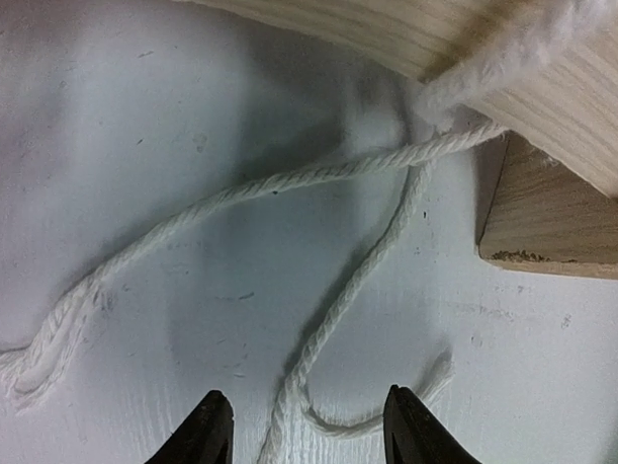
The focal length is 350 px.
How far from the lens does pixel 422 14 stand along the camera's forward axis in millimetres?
44

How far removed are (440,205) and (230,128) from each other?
9.0 cm

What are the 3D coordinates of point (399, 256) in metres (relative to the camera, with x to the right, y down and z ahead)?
(0.035, 0.010, 0.132)

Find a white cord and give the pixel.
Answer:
(295, 181)

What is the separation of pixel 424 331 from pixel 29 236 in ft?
0.60

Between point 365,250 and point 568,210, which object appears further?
point 365,250

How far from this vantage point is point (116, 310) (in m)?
0.13

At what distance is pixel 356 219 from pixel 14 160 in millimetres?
170

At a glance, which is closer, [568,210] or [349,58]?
[568,210]

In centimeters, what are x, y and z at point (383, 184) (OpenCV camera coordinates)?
(2.9, -1.8, 13.4)

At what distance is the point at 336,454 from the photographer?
0.418ft

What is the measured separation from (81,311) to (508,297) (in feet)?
0.60

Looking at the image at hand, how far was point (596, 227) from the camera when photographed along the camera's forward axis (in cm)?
6.8

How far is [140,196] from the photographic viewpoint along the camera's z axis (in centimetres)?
13.1

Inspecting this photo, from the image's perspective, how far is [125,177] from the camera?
0.13 m

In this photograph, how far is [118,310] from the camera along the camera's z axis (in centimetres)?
12.8

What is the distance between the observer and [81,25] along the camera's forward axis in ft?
0.44
